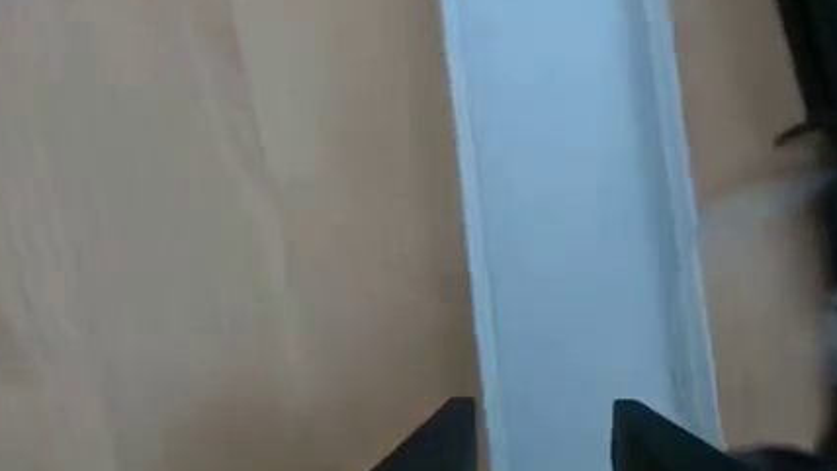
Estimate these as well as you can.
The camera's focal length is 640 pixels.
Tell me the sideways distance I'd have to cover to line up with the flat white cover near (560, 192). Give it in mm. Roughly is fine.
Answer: Right 9 mm.
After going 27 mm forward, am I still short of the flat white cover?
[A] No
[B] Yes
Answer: B
